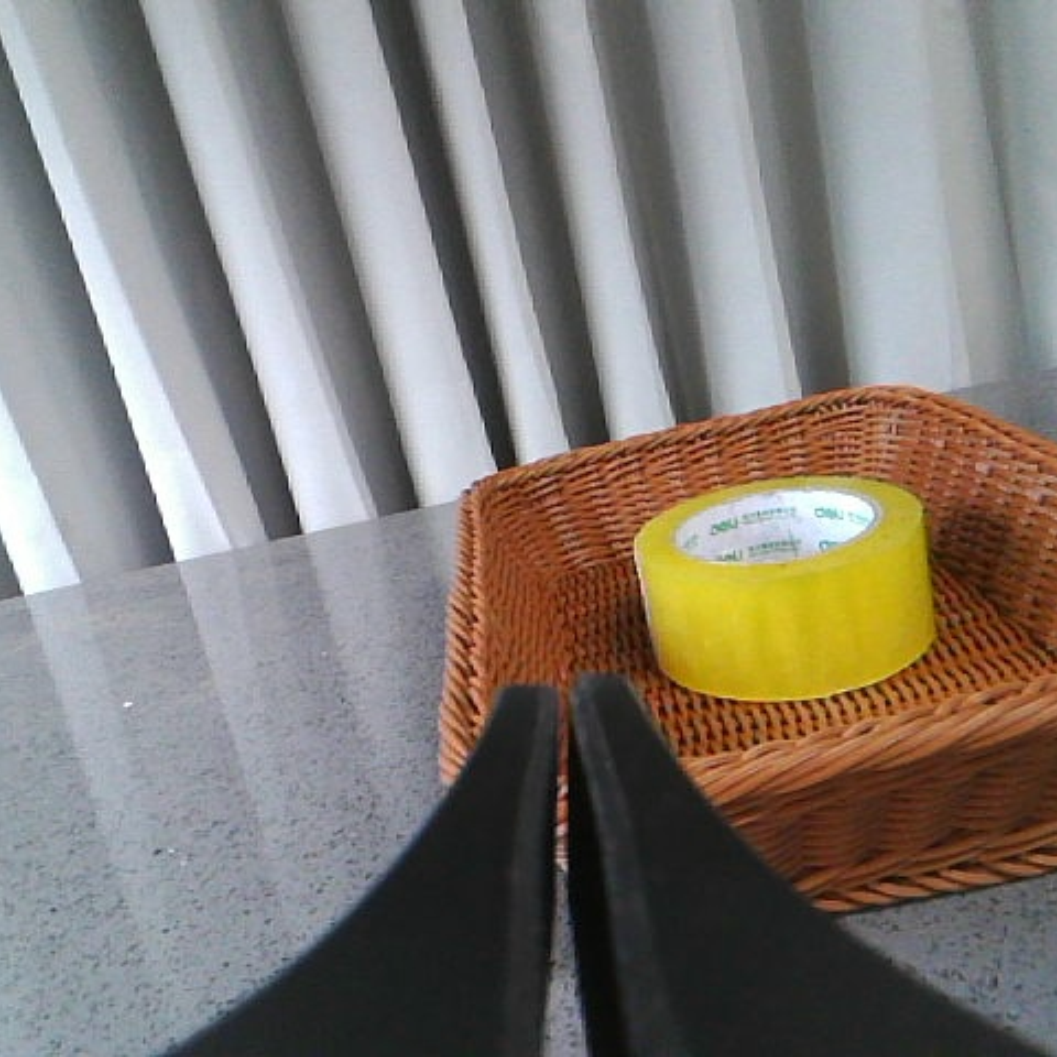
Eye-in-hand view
### If the tape must end up exactly halfway across the photo, which way does it travel, right or left?
(1) left
(2) right
1

### Suppose someone pokes the tape so it slides right in the picture; does it go toward the centre or away from the centre of the frame?
(1) toward the centre
(2) away from the centre
2

